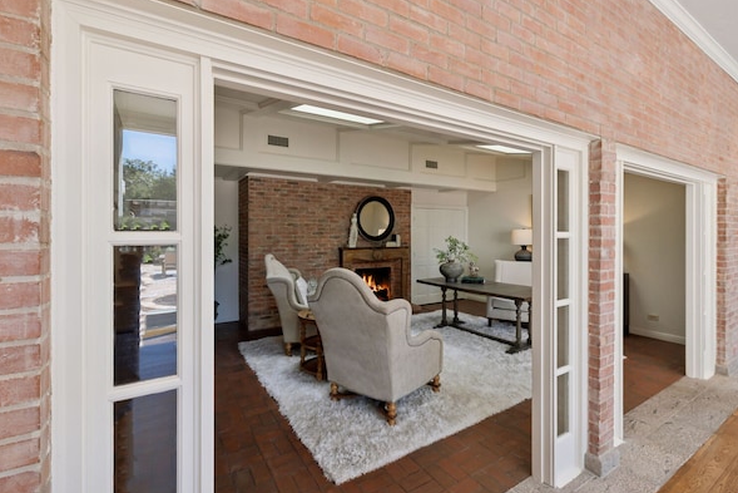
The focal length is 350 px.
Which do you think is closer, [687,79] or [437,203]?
[687,79]

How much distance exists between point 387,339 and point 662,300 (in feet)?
14.2

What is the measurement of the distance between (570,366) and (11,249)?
97.9 inches

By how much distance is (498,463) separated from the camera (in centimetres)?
221

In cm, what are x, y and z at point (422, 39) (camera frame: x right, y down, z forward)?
(21, -81, 134)

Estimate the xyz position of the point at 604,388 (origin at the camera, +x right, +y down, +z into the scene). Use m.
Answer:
(1.46, 0.87, 2.13)

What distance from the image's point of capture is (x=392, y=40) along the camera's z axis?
1262 mm

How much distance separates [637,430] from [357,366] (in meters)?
2.12

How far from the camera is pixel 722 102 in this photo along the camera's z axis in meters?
3.34

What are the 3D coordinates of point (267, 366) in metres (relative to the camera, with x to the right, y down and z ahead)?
(-1.06, 1.26, 3.73)

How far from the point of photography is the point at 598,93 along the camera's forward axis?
6.70 ft

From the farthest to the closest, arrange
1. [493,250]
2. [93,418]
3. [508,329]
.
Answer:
[493,250] > [508,329] > [93,418]

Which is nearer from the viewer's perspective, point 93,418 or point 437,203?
point 93,418

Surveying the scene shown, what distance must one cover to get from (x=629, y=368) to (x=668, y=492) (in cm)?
210

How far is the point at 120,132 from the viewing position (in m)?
0.95

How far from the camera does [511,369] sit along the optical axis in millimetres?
3590

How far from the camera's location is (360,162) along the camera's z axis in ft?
16.8

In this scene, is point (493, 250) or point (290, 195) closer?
point (290, 195)

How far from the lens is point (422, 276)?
722 cm

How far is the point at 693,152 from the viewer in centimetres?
288

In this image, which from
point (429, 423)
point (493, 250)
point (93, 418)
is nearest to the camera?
point (93, 418)

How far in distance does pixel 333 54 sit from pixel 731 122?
4.59 m

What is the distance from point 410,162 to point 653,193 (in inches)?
134
